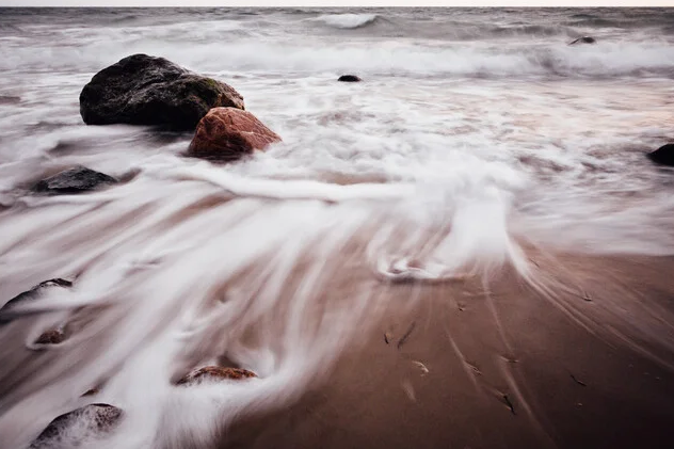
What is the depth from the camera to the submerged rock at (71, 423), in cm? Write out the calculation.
Edges: (32, 441), (122, 414)
Real span parallel to the image plane ≈ 27.6 cm
Span in pixels = √((122 - 32)² + (441 - 414)²) = 94 px
Focal length ≈ 450 px
Distance from the camera = focal length · real span / span in pixels = 450 · 27.6 / 94 = 132.1 cm
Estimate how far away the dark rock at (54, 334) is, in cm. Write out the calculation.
Edges: (34, 340), (71, 331)
Real span parallel to the image plane ≈ 14.1 cm
Span in pixels = √((71 - 34)² + (340 - 331)²) = 38 px
Distance from the camera = focal length · real span / span in pixels = 450 · 14.1 / 38 = 167.0 cm
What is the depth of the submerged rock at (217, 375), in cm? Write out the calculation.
Edges: (177, 381), (256, 375)
Real span parallel to the image plane ≈ 26.5 cm
Span in pixels = √((256 - 177)² + (381 - 375)²) = 79 px
Distance from the camera = focal length · real span / span in pixels = 450 · 26.5 / 79 = 150.9 cm
